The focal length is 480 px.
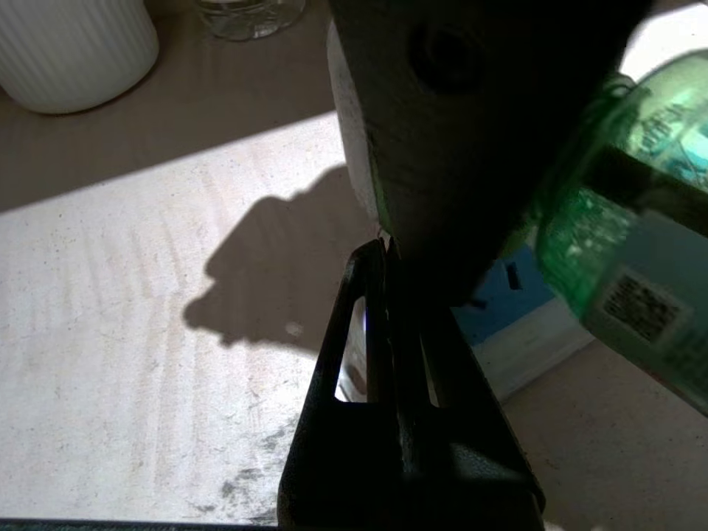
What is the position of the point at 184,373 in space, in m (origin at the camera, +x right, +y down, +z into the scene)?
(-0.063, 0.040, 0.174)

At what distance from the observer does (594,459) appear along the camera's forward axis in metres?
0.14

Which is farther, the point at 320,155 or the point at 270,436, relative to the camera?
the point at 320,155

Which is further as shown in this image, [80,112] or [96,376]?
[80,112]

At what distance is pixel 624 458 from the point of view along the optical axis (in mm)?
143

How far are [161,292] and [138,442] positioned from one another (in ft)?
0.20

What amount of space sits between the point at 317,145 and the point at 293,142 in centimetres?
1.3

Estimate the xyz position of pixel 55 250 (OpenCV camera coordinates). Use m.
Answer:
(-0.138, -0.007, 0.217)

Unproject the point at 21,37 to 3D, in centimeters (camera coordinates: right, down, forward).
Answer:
(-16.2, -11.1, 23.0)

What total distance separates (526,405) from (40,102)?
0.28 metres

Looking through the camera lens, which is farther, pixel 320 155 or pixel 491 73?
pixel 320 155

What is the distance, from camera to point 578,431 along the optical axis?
0.15m

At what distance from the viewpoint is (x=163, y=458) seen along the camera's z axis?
0.16m

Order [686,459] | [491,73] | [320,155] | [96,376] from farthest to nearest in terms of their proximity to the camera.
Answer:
[320,155]
[96,376]
[686,459]
[491,73]

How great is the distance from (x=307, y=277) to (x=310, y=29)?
0.650 ft

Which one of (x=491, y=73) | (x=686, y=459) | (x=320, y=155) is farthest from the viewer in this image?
(x=320, y=155)

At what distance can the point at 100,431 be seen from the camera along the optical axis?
16.4cm

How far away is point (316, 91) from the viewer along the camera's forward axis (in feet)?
0.88

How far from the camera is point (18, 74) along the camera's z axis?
242mm

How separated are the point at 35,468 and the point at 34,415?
20 millimetres

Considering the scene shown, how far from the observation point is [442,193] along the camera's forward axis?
0.07 metres

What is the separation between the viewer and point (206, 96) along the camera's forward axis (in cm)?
27.6

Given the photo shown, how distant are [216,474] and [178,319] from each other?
0.206 feet
